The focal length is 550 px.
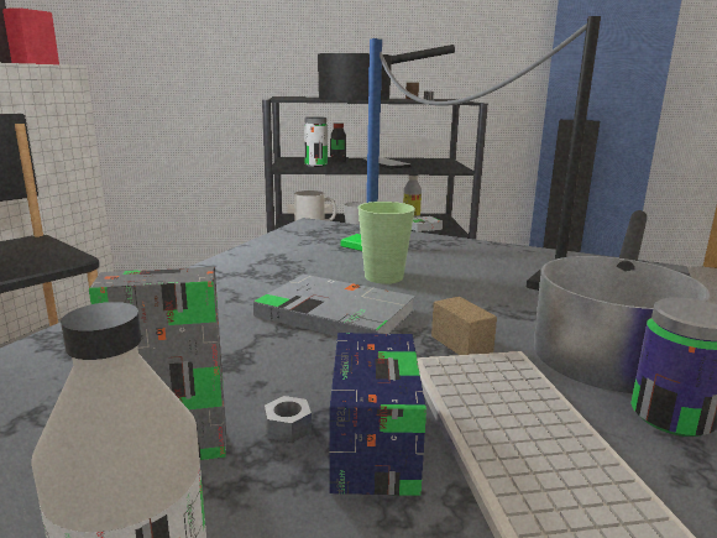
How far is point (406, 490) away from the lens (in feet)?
1.374

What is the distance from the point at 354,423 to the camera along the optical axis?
0.400 metres

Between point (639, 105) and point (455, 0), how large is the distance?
988 millimetres

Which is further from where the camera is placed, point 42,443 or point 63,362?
point 63,362

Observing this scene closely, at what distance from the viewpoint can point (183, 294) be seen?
407mm

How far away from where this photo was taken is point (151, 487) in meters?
0.232

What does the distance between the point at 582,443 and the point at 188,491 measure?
0.338 metres

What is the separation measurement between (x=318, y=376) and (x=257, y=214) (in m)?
2.331

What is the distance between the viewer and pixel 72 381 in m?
0.232

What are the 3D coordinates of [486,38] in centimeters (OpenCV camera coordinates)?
(61.5, -110.5, 262.9)

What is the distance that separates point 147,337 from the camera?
1.351 ft

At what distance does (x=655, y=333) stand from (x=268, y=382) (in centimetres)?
37.3

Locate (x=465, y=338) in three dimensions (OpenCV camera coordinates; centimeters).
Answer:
(12.1, 7.8, 62.1)

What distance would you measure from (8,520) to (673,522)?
0.464 meters

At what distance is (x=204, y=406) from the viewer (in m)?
0.440

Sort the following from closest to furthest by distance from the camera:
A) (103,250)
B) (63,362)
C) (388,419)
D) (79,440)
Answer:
(79,440) < (388,419) < (63,362) < (103,250)

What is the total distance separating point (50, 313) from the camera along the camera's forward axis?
1.899 metres

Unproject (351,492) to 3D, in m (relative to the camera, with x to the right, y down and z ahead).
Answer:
(-0.005, 0.170, 0.420)

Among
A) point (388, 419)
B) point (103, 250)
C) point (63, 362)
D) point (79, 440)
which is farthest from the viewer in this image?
point (103, 250)

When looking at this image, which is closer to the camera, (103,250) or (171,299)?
(171,299)

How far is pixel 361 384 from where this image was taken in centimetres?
42.5

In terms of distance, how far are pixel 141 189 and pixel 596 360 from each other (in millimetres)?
2608

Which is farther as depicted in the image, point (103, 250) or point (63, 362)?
point (103, 250)
